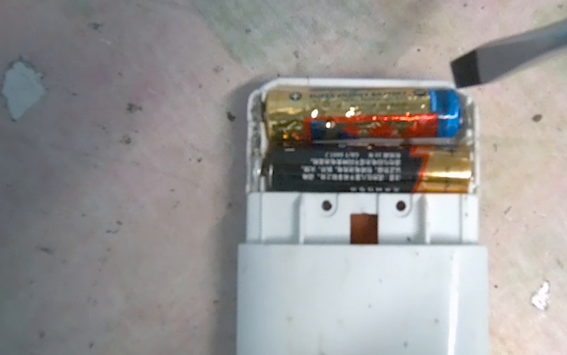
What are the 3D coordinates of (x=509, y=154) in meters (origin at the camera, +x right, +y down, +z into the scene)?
(0.061, -0.006, 0.103)

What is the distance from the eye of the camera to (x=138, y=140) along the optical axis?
4.36 inches

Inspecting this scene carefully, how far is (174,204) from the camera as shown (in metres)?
0.11

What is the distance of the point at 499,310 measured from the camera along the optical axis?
9.9 centimetres

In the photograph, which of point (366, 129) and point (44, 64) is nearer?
point (366, 129)

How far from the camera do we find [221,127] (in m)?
0.11

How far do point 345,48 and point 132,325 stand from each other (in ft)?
0.27

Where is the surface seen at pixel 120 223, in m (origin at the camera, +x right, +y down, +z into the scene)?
(-0.038, 0.011, 0.108)

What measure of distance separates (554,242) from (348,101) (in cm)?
6.7

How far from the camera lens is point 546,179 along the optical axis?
0.10m

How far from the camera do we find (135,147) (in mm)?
110

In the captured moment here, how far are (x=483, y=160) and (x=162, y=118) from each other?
8.3cm

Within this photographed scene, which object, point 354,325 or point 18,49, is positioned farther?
point 18,49

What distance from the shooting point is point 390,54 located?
0.357ft

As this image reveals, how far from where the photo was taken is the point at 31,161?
112 millimetres

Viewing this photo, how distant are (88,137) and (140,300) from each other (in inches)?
1.53

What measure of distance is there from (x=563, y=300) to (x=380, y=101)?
0.07m

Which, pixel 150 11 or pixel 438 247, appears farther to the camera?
pixel 150 11

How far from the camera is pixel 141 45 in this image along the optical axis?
114mm

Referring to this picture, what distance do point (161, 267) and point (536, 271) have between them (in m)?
0.10

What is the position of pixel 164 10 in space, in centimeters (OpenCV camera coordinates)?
(-2.9, -3.9, 11.4)
